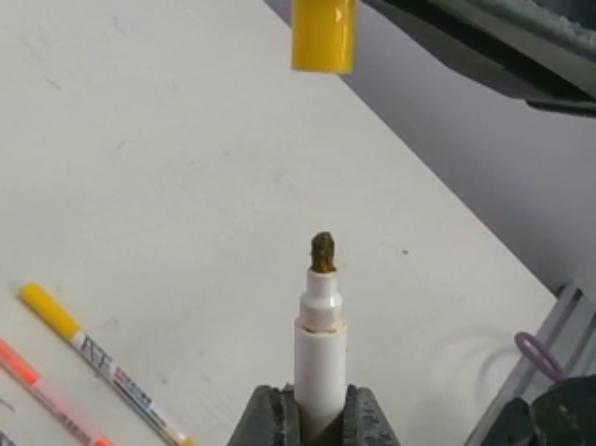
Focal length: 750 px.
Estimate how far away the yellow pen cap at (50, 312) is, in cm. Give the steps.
True span ~ 4.2 cm
Endpoints: (23, 287), (75, 335)
Apparent span = sqrt((75 - 23)**2 + (335 - 287)**2) = 71 px
Distance = focal length * true span / apparent span = 750 * 4.2 / 71 = 44.4 cm
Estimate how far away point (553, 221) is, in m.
0.761
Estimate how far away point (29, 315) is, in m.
0.447
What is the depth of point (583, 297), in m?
0.779
